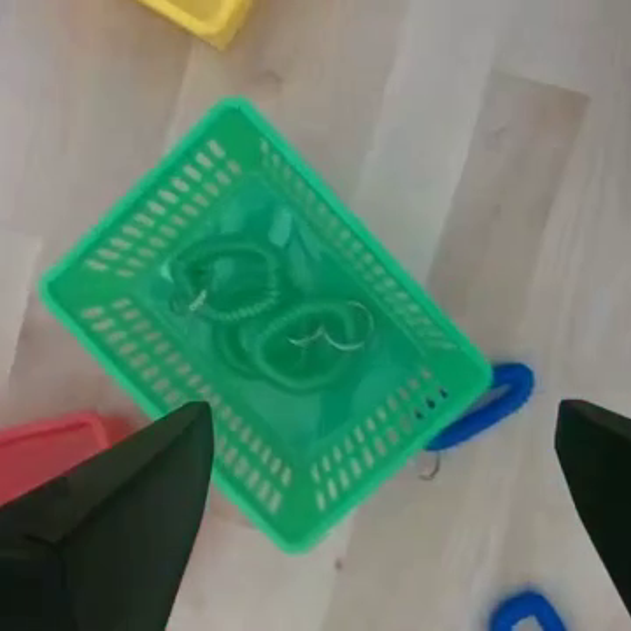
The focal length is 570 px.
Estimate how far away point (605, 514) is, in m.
0.09
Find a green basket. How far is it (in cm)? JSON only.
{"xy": [114, 263], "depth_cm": 24.8}
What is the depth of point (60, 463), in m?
0.29
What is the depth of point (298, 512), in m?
0.24
